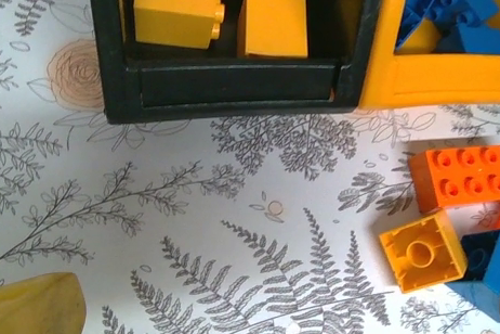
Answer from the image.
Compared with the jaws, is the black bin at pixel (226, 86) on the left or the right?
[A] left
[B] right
A
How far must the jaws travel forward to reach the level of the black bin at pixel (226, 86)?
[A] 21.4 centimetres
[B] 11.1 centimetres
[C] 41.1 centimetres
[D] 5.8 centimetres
B
